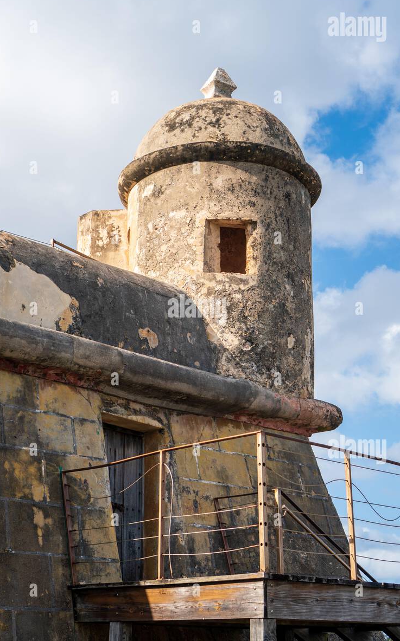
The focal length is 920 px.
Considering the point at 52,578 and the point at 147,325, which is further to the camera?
the point at 147,325

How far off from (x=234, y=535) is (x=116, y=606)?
227 cm

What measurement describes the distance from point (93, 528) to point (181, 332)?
263 centimetres

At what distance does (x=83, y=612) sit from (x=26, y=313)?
2653mm

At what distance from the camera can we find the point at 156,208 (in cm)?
1072

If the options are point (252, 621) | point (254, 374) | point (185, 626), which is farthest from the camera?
point (254, 374)

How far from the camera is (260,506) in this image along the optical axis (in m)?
6.71

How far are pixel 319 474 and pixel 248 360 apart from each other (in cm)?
174

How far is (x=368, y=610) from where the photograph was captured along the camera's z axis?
289 inches

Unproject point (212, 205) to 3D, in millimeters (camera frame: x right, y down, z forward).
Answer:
(142, -1307, 10451)

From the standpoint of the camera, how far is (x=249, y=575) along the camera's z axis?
648 centimetres

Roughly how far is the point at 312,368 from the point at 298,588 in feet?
14.2

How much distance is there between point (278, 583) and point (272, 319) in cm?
423

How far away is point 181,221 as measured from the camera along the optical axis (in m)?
10.5

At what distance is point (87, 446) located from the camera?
8184 mm

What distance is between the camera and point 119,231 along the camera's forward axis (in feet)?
38.4

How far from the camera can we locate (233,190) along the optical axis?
414 inches

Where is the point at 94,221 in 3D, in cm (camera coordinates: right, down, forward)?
(-136, -128, 1185)

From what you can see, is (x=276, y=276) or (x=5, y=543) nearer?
(x=5, y=543)

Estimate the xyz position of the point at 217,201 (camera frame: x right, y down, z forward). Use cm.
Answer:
(20, -135, 1046)

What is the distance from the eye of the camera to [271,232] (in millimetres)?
10597

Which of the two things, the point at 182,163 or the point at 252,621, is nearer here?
the point at 252,621

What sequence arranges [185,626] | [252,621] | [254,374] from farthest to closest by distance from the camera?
[254,374], [185,626], [252,621]
